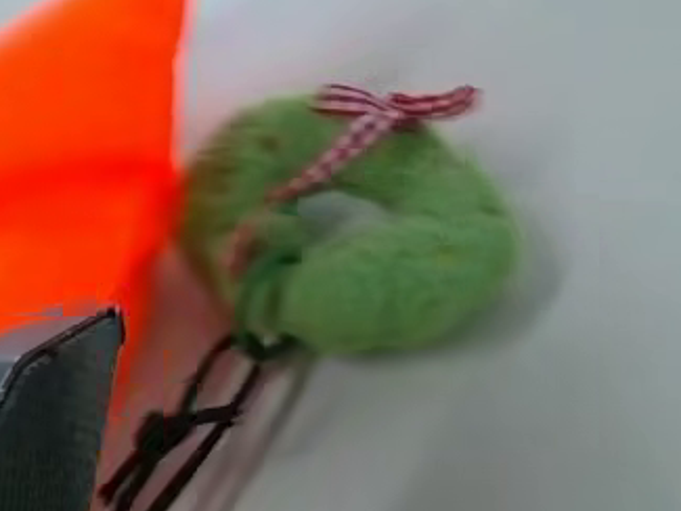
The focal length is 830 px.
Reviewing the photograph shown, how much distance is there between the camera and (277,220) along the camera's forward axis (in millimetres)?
164

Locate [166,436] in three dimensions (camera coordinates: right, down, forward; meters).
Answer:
(-0.034, 0.035, 0.161)

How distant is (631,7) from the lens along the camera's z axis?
8.89 inches

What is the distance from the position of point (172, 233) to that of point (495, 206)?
68mm

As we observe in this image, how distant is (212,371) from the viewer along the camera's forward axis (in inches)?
6.72

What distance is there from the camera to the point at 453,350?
16.2 cm

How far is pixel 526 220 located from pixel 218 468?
0.084 metres

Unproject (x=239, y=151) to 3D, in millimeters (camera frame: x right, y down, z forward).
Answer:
(-21, -22, 175)

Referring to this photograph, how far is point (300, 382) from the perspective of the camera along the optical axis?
165mm

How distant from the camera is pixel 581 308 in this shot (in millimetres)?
163

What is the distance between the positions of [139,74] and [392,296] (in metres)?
0.077

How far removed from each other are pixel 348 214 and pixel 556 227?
0.044m

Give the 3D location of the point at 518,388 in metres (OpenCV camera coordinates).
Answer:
(0.033, 0.024, 0.153)

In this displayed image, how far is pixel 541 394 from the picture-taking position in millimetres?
151

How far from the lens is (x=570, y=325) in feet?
0.526

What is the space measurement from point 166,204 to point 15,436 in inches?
4.50

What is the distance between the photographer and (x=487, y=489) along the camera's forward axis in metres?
0.140
